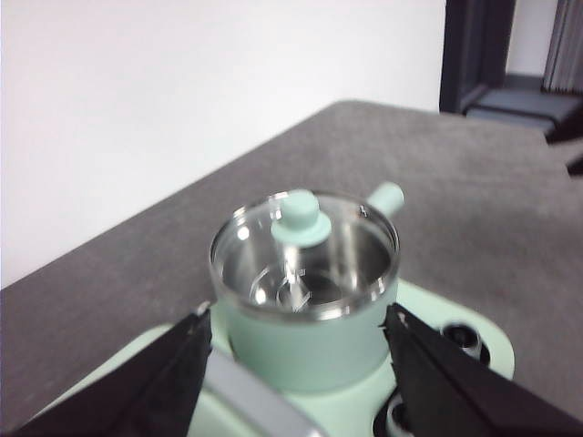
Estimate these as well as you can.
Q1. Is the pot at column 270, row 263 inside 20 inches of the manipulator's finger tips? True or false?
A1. True

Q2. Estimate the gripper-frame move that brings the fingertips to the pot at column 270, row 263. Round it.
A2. Left 3 centimetres, down 11 centimetres, forward 26 centimetres

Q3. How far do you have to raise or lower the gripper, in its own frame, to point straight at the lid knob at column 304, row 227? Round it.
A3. Down 5 centimetres

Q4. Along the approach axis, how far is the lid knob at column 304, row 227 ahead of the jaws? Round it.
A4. Around 20 centimetres

